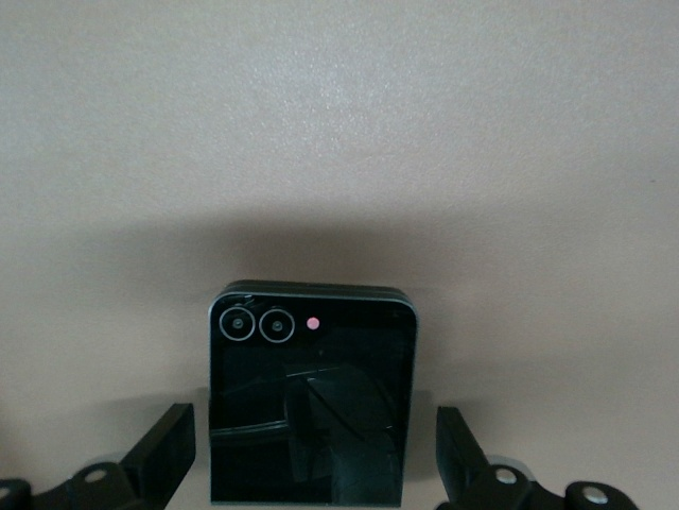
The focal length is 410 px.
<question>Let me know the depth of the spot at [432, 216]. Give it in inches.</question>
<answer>6 in</answer>
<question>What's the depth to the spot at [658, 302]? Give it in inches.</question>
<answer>6 in</answer>
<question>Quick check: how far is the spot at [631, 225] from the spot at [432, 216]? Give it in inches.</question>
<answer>3 in</answer>
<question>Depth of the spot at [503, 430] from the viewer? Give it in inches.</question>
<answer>7 in</answer>
